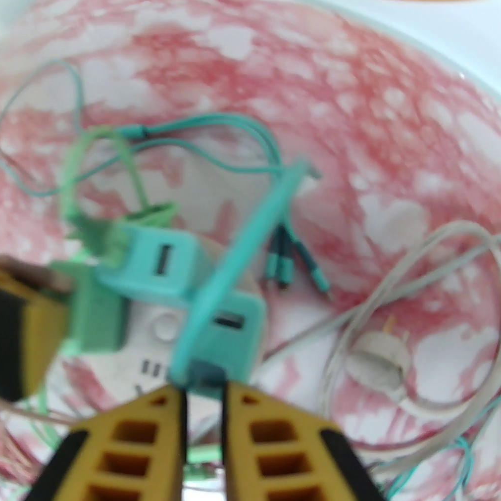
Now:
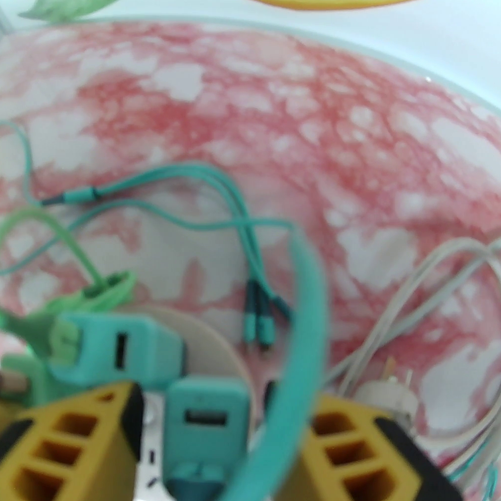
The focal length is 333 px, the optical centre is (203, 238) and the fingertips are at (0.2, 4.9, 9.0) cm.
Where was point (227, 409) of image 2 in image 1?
[246, 315]
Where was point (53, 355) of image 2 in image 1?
[106, 255]
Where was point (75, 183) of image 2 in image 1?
[124, 121]
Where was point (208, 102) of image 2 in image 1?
[256, 63]
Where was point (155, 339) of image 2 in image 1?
[194, 253]
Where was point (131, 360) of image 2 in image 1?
[171, 268]
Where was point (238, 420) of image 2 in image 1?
[253, 325]
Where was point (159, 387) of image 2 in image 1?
[189, 296]
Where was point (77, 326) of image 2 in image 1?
[129, 233]
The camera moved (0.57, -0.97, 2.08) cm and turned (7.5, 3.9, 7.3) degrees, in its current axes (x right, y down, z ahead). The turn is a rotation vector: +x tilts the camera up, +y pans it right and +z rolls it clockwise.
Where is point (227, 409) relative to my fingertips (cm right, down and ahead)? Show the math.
In image 1: (246, 315)
Lens distortion: too large to triangulate
Estimated depth ~ 8.3 cm
Right of the camera ~ 0.7 cm
Down from the camera ~ 4.8 cm
Offset = (right, down, depth) - fingertips = (0.7, 4.8, 8.3) - (0.2, 4.9, 9.0) = (0.5, -0.1, -0.7) cm
Between the fingers? yes
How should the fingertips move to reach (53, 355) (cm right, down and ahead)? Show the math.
In image 1: (106, 255)
Lens distortion: too large to triangulate
Estimated depth ~ 8.7 cm
Right of the camera ~ -4.5 cm
Down from the camera ~ 3.5 cm
Offset = (right, down, depth) - fingertips = (-4.5, 3.5, 8.7) - (0.2, 4.9, 9.0) = (-4.7, -1.4, -0.3) cm
Between the fingers? maybe
